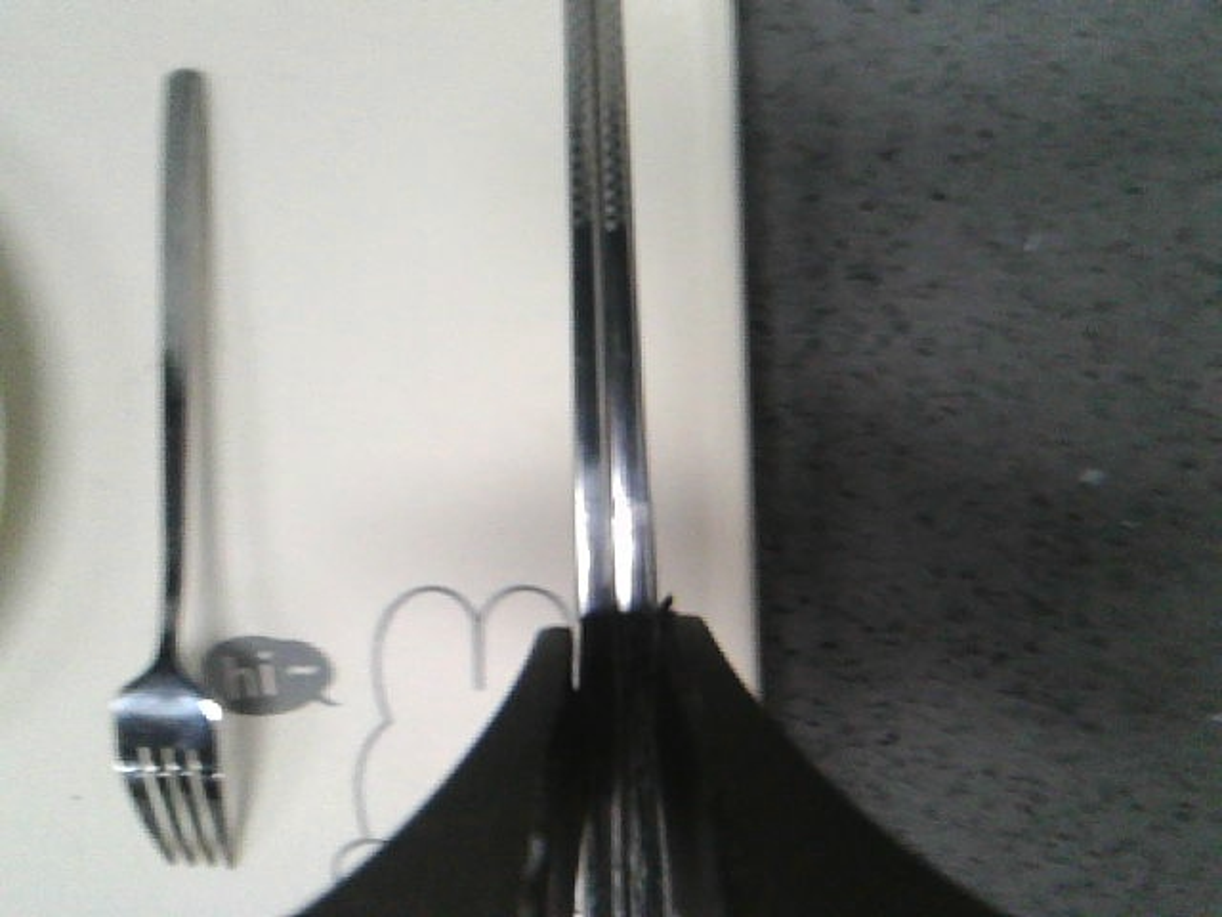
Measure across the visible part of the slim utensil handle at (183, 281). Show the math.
Real size ≈ 12.2 cm
Endpoints: (183, 71), (183, 585)
Size in pixels = 585 − 71 = 514 px
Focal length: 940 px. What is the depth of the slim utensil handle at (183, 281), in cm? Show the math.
Depth = focal length × real size / size in pixels = 940 × 12.2 / 514 = 22.3 cm
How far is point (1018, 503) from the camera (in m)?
0.206
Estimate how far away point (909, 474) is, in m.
0.208
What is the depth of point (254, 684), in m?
0.220
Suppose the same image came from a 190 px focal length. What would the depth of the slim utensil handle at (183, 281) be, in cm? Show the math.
Depth = focal length × real size / size in pixels = 190 × 12.2 / 514 = 4.5 cm
